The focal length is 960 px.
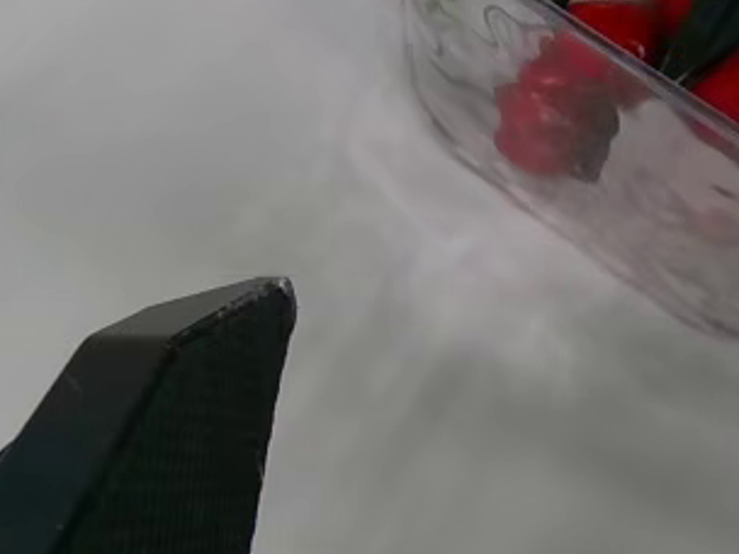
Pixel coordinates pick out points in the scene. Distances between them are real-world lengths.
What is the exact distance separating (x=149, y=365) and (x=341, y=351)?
0.458ft

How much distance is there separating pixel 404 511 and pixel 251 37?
5.28 inches

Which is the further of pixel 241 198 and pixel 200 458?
pixel 241 198

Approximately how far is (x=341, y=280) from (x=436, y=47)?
0.064 metres

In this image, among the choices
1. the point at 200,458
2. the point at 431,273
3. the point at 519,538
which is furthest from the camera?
the point at 431,273

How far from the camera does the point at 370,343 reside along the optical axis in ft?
0.705

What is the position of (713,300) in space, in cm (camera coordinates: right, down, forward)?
(8.1, 0.6, 21.7)

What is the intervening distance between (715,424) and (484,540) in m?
0.057

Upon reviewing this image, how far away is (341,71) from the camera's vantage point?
0.254 m

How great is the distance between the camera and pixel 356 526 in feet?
0.631

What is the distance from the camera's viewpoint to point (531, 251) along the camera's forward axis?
0.226m

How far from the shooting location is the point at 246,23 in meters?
0.263

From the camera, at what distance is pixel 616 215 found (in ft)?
0.753

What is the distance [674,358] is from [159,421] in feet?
0.531

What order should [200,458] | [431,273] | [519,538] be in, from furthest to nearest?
[431,273]
[519,538]
[200,458]

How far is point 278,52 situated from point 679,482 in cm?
14.9

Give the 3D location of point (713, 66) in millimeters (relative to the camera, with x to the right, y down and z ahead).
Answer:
(87, -53, 231)

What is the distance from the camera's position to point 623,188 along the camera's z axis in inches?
8.79

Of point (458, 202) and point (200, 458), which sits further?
point (458, 202)

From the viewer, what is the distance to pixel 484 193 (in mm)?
235

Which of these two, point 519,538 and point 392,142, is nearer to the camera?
point 519,538

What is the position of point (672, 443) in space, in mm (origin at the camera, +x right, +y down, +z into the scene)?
(65, 36, 200)

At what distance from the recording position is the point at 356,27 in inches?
10.25
